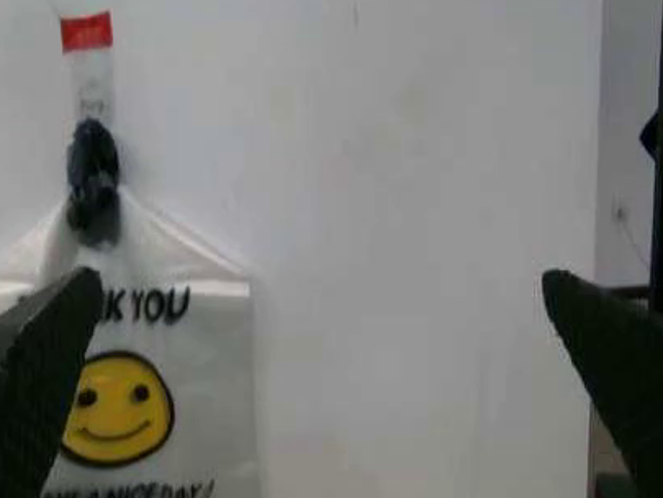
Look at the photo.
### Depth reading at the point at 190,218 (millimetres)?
The point at 190,218 sits about 536 mm away.

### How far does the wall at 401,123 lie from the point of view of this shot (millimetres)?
Roughly 562 mm.

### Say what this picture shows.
A white plastic bag with a yellow smiley face hangs from a dark hook on a white surface, with dark gripper fingers on either side.

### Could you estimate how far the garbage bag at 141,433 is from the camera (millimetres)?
Estimated at 528 mm.

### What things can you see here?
A white plastic bag, a dark hook with a red-topped clear strip, a white flat surface and two dark gripper fingers.

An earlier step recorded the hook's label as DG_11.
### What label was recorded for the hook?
The hook's label was recorded as DG_11.

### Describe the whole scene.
The view is mostly a plain white upright surface, with a printed plastic bag hanging from a dark hook on the left. Two dark gripper fingers reach in from the left and right edges. Past the right edge of the white surface, part of another pale wall and some dark objects can be seen.

